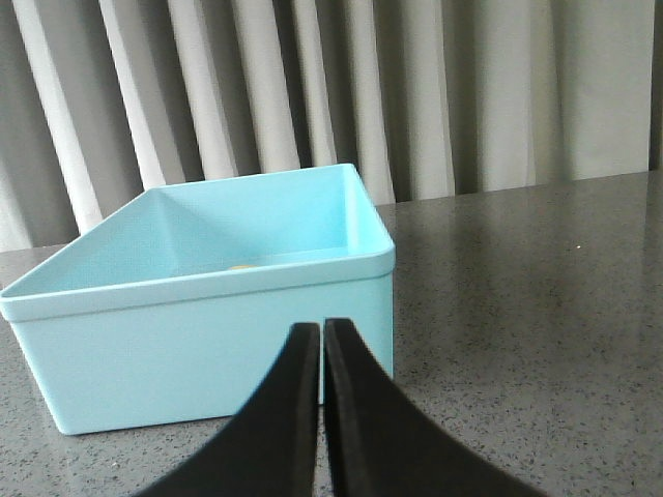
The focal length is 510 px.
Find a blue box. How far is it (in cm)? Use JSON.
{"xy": [141, 325], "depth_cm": 29.6}
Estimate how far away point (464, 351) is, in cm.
36.8
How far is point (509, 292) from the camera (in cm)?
44.8
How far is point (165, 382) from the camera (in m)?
0.311
